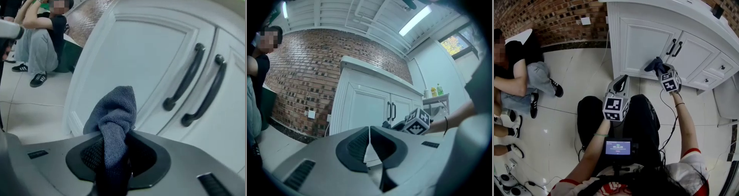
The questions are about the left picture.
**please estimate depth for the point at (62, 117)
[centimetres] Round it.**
Approx. 48 cm

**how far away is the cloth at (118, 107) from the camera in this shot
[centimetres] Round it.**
Approx. 10 cm

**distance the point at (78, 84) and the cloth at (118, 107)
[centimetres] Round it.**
Approx. 23 cm

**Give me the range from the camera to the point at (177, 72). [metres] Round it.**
Approx. 0.11 m

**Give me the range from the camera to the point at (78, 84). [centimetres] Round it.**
Approx. 26 cm

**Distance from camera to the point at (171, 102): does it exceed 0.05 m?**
Yes

